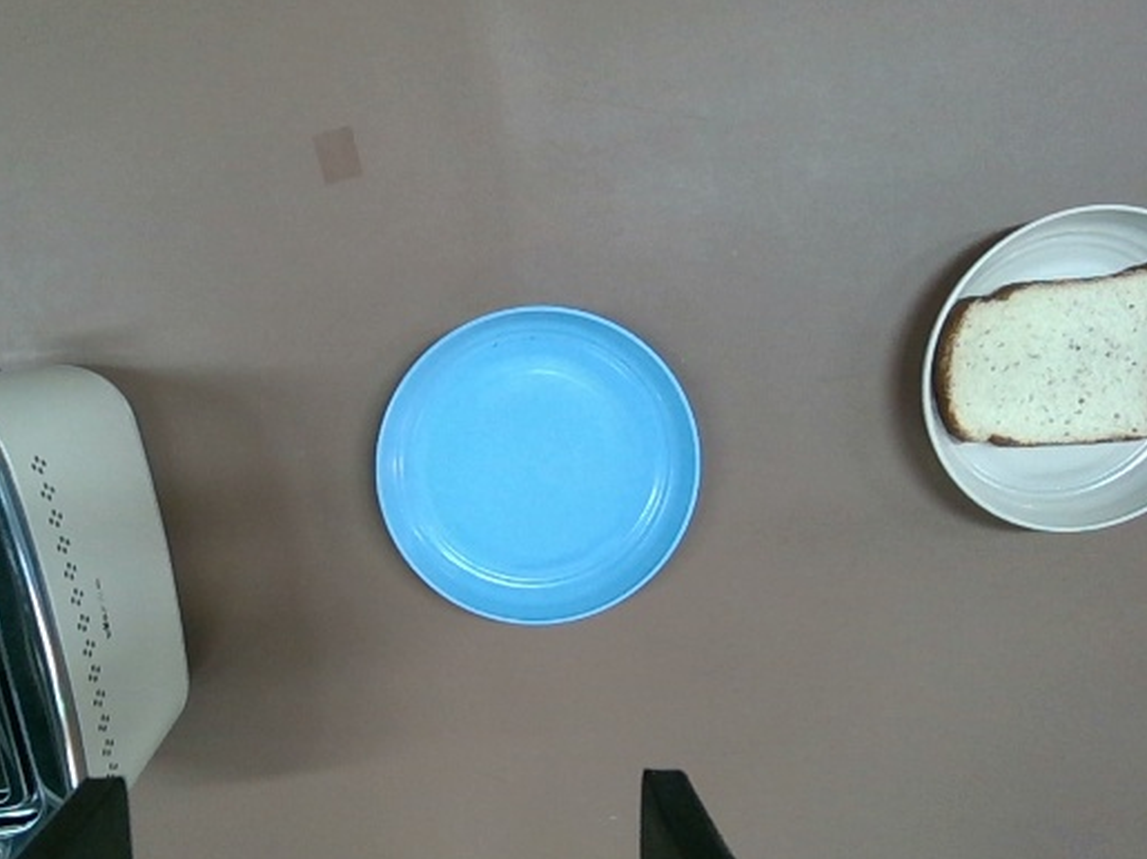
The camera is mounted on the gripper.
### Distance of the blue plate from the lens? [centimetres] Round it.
Its depth is about 54 cm.

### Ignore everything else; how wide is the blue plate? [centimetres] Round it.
20 cm, roughly.

